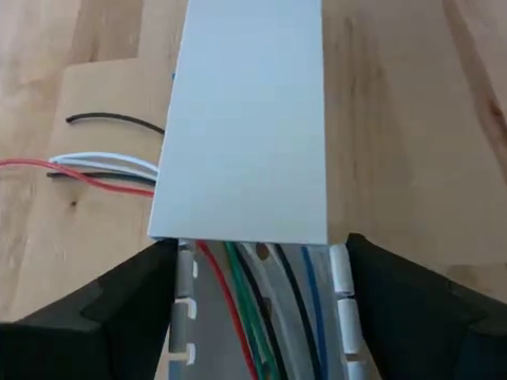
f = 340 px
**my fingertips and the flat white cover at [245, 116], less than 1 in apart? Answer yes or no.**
No

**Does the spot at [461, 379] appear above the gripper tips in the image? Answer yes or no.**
No

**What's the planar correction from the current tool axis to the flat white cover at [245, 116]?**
Left: 0.2 in; up: 1.6 in

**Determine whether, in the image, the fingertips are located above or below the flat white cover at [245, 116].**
Below

